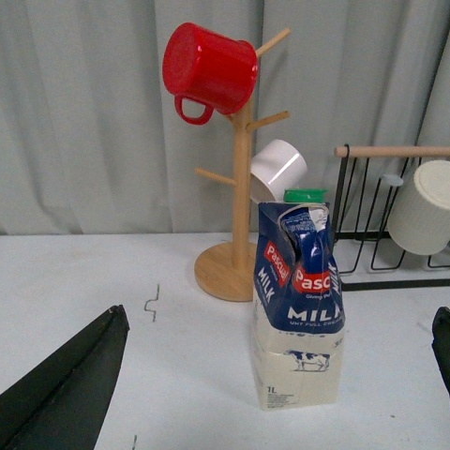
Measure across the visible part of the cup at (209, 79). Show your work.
Real span: about 8.8 cm
Endpoints: (163, 63), (250, 93)
Apparent span = sqrt((250 - 163)^2 + (93 - 63)^2) = 92 px
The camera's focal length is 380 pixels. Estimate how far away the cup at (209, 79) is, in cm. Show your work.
Distance from the camera = focal length * real span / apparent span = 380 * 8.8 / 92 = 36.3 cm
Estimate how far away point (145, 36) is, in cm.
43.5
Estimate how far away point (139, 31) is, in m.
0.431
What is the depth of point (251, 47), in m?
0.365
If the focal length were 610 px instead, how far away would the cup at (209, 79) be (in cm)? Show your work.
Distance from the camera = focal length * real span / apparent span = 610 * 8.8 / 92 = 58.3 cm
